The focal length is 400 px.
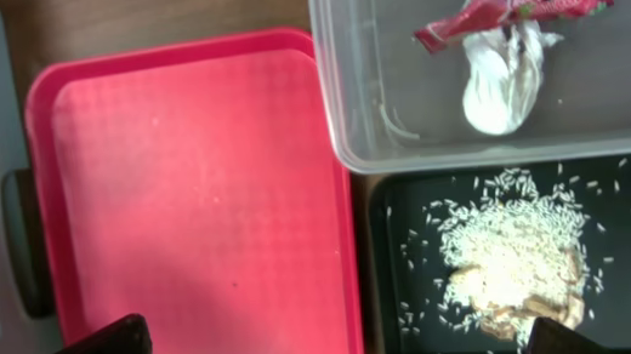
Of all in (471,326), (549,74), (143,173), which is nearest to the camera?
(549,74)

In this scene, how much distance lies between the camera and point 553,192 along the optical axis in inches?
11.19

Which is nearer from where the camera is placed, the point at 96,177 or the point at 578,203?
the point at 578,203

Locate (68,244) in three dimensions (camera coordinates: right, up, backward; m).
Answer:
(-0.243, -0.067, -0.399)

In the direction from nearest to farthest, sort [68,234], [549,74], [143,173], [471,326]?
[549,74]
[471,326]
[143,173]
[68,234]

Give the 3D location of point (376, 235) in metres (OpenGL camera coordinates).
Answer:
(0.050, -0.048, -0.317)

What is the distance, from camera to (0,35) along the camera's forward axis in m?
0.40

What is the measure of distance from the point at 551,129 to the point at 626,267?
4.66 inches

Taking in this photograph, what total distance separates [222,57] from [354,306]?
237 millimetres

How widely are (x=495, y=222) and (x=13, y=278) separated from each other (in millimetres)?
438

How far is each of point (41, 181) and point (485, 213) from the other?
0.40 metres

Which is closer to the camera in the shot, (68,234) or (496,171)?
(496,171)

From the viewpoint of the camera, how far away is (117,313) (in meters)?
0.40

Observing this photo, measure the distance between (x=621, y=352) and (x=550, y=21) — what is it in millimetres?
255

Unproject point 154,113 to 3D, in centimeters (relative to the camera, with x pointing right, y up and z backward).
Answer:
(-14.4, 5.7, -36.4)

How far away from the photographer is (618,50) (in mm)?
265

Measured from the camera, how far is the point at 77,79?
1.250 feet

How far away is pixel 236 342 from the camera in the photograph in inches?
14.32

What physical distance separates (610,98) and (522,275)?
0.468ft

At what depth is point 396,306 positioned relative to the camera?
0.32 metres

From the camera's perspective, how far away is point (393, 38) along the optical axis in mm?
305

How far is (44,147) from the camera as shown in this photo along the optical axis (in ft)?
1.28

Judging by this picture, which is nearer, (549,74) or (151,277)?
(549,74)
